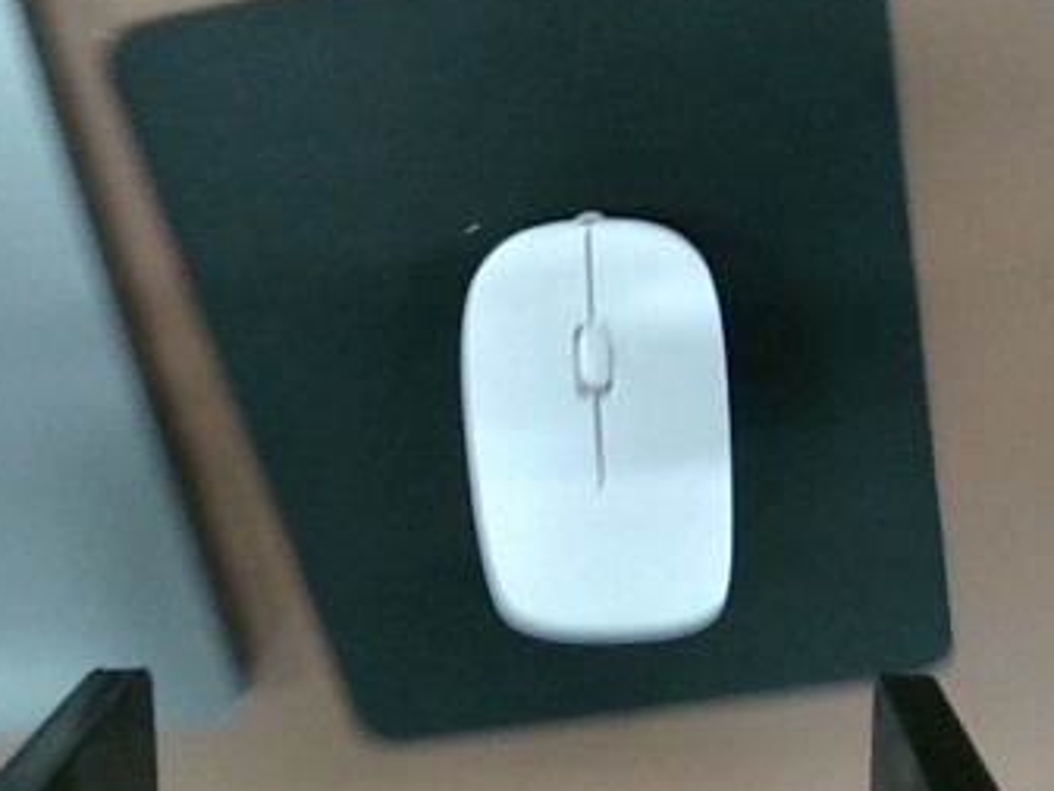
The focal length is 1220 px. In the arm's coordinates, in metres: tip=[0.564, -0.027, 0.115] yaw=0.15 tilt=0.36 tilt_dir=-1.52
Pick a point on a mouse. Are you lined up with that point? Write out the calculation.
Mouse: at (594, 425)
Going straight down, the gripper lands at: (561, 301)
Gap right in the image ≈ 0.007 m
Gap up in the image ≈ -0.027 m
Image right, in the arm's axes = (cos(yaw), sin(yaw)) = (cos(0.15), sin(0.15)) = (0.989, 0.149)
Image up, in the arm's axes = (-sin(yaw), cos(yaw)) = (-0.149, 0.989)
Move = gap right × image right + gap up × image up = 0.007 × (0.989, 0.149) + (-0.027) × (-0.149, 0.989) = (0.011, -0.026) m
New position = tip + move = (0.564, -0.027) + (0.011, -0.026) = (0.575, -0.053) m
Distance to move = √(0.011² + (-0.026)²) = 0.028 m
Lined up (within 0.02 m)? 0.028 ≥ 0.02, so no
